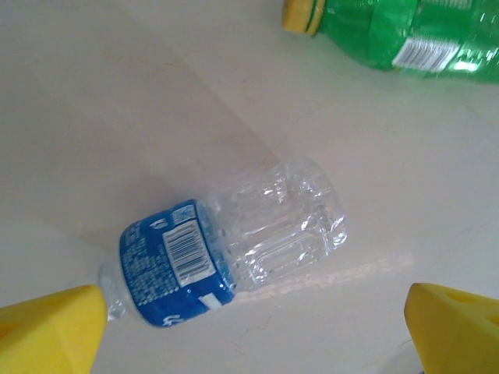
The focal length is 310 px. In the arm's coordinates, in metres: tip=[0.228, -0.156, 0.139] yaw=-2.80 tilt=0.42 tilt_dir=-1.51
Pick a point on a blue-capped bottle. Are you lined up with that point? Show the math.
Blue-capped bottle: at (219, 245)
Going straight down, the gripper lands at: (233, 229)
Offset right in the picture ~ -0.011 m
Offset up in the picture ~ 0.003 m
Picture right, in the arm's axes = (cos(yaw), sin(yaw)) = (cos(-2.80), sin(-2.80)) = (-0.942, -0.335)
Picture up, in the arm's axes = (-sin(yaw), cos(yaw)) = (0.335, -0.942)
Move = offset right * picture right + offset up * picture up = -0.011 * (-0.942, -0.335) + 0.003 * (0.335, -0.942) = (0.011, 0.001) m
New position = tip + move = (0.228, -0.156) + (0.011, 0.001) = (0.239, -0.155) m
Length of the move = sqrt(0.011**2 + 0.001**2) = 0.011 m
Lined up (within 0.02 m)? 0.011 < 0.02, so yes
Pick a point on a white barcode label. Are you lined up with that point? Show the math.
White barcode label: at (426, 54)
Going straight down, the gripper lands at: (233, 229)
Offset right in the picture ~ 0.105 m
Offset up in the picture ~ 0.102 m
Picture right, in the arm's axes = (cos(yaw), sin(yaw)) = (cos(-2.80), sin(-2.80)) = (-0.942, -0.335)
Picture up, in the arm's axes = (-sin(yaw), cos(yaw)) = (0.335, -0.942)
Move = offset right * picture right + offset up * picture up = 0.105 * (-0.942, -0.335) + 0.102 * (0.335, -0.942) = (-0.065, -0.131) m
New position = tip + move = (0.228, -0.156) + (-0.065, -0.131) = (0.163, -0.287) m
Length of the move = sqrt((-0.065)**2 + (-0.131)**2) = 0.146 m
Lined up (within 0.02 m)? 0.146 >= 0.02, so no
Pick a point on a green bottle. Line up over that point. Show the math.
Green bottle: at (426, 38)
Going straight down, the gripper lands at: (233, 229)
Offset right in the picture ~ 0.100 m
Offset up in the picture ~ 0.108 m
Picture right, in the arm's axes = (cos(yaw), sin(yaw)) = (cos(-2.80), sin(-2.80)) = (-0.942, -0.335)
Picture up, in the arm's axes = (-sin(yaw), cos(yaw)) = (0.335, -0.942)
Move = offset right * picture right + offset up * picture up = 0.100 * (-0.942, -0.335) + 0.108 * (0.335, -0.942) = (-0.058, -0.135) m
New position = tip + move = (0.228, -0.156) + (-0.058, -0.135) = (0.170, -0.291) m
Length of the move = sqrt((-0.058)**2 + (-0.135)**2) = 0.147 m
Lined up to begin with (within 0.02 m)? 0.147 >= 0.02, so no
